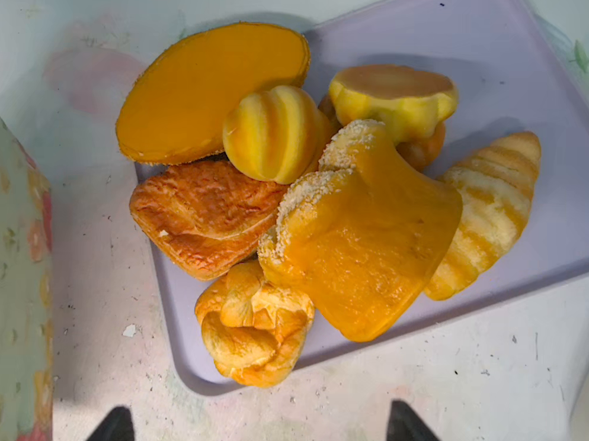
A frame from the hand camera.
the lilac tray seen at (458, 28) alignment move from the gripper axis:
right: 0.197 m and up: 0.051 m
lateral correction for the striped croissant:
right
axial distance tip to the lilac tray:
0.339 m
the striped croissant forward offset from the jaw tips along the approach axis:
0.204 m
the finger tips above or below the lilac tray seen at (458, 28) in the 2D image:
below
